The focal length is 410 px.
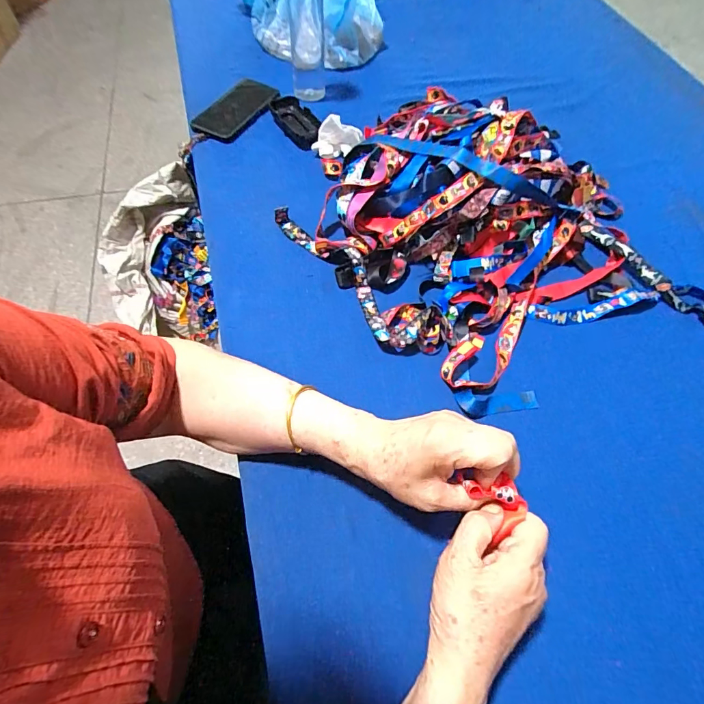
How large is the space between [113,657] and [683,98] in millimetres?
1112

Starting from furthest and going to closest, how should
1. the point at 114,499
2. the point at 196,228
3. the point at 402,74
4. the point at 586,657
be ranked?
the point at 196,228, the point at 402,74, the point at 586,657, the point at 114,499

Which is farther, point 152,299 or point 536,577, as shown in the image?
point 152,299

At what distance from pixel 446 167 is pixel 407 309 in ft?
0.601

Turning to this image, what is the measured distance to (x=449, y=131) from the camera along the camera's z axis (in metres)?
0.562

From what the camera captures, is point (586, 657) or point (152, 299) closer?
point (586, 657)

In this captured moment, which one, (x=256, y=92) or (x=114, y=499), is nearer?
(x=114, y=499)

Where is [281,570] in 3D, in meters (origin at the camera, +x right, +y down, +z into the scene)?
(-0.064, 0.199, 0.374)

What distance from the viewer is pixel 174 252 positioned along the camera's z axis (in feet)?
3.637

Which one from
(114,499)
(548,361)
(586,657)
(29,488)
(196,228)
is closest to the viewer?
(29,488)

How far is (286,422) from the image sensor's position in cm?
37.7

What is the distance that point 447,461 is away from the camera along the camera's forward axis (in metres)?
0.313

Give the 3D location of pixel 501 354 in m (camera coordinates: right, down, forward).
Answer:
(0.178, 0.003, 0.488)

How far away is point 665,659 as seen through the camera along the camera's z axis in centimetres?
35.1

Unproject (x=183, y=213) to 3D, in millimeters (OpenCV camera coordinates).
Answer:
(-448, -368, 1092)

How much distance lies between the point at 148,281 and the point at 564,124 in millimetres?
1076

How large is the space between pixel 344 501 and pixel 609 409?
1.069 ft

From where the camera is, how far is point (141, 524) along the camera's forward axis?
294 mm

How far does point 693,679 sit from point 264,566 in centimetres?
37.5

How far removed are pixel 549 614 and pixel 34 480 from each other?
41.2 centimetres

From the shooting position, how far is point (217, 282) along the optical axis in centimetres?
53.8

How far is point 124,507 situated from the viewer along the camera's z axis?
28.1 cm

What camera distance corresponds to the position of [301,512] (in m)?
0.394
